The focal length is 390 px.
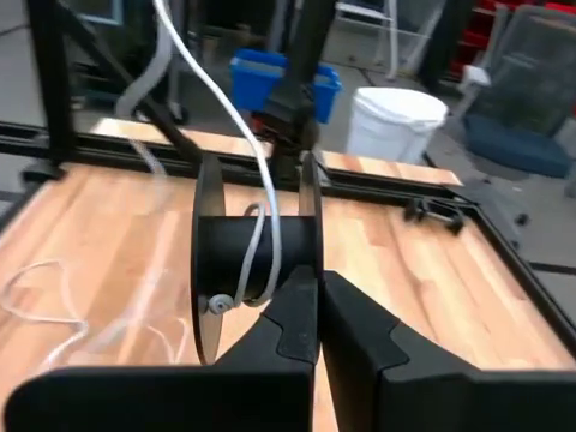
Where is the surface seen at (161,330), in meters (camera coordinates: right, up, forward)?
(-0.133, -0.120, 0.404)

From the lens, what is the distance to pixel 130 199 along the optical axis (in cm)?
57.0

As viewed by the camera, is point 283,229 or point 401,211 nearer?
point 283,229

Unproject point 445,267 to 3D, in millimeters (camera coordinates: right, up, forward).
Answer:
(238, -77, 589)

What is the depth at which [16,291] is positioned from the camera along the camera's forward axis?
406 mm

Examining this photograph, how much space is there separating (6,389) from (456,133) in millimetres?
2178

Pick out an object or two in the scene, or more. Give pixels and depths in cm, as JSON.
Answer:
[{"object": "small black reel", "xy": [222, 250], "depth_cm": 12.3}]

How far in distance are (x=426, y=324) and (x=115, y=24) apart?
2199mm

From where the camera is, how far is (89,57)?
53.1 centimetres

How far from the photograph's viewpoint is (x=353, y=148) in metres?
1.824

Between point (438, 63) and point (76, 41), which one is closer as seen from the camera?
point (76, 41)

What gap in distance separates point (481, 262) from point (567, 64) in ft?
6.370

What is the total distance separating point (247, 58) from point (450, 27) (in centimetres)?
244.8

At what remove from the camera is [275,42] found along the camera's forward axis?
8.761 ft

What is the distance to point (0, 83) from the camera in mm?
2414

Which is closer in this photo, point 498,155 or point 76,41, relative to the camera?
point 76,41

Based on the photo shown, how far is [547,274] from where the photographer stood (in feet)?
6.403

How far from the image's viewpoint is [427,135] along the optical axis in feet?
5.892
